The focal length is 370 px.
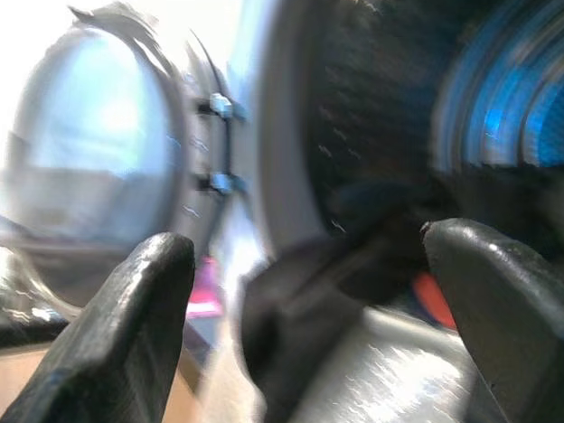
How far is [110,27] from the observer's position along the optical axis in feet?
1.278

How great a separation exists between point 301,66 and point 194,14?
0.121 meters

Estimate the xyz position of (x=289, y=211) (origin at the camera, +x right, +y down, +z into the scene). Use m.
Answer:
(0.008, 0.000, 0.375)

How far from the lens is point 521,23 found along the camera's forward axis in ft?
1.786

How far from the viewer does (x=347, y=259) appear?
0.945 ft

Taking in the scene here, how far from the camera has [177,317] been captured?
82 mm

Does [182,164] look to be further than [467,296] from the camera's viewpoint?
Yes

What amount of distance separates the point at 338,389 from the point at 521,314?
0.185 meters

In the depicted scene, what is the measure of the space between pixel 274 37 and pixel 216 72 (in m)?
0.070

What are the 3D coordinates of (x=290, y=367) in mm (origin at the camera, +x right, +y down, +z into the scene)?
(6, 105, 246)

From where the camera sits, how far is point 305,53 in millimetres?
351

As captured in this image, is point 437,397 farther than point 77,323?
Yes

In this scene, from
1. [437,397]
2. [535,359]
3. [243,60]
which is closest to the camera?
[535,359]

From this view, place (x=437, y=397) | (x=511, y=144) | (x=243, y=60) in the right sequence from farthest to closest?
1. (x=511, y=144)
2. (x=243, y=60)
3. (x=437, y=397)

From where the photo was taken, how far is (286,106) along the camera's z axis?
0.362m

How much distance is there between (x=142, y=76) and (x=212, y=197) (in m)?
0.148

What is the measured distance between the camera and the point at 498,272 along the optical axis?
0.071 meters

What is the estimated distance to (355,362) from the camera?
0.747 feet

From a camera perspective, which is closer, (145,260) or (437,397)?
(145,260)

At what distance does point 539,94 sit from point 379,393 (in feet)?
1.924

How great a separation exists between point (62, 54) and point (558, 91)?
0.706m

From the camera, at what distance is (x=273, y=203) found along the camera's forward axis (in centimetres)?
36.6

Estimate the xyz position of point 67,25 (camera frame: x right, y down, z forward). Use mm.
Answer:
(-247, -213, 413)
